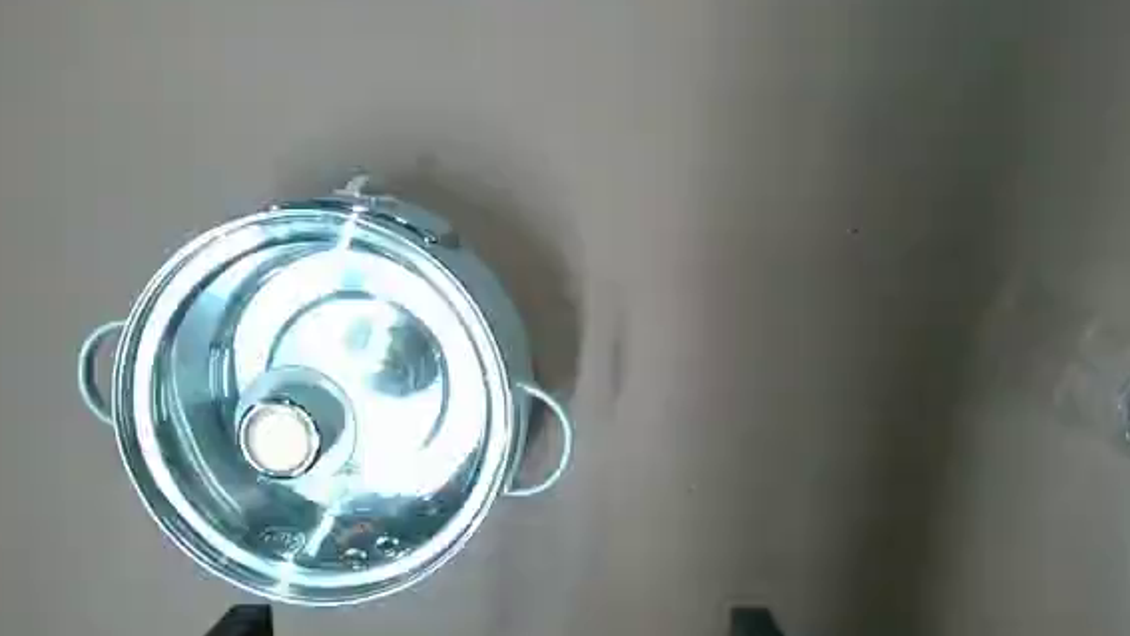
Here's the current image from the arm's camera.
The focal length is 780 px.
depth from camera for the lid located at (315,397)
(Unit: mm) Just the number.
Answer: 429
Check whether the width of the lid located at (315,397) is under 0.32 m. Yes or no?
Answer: Yes
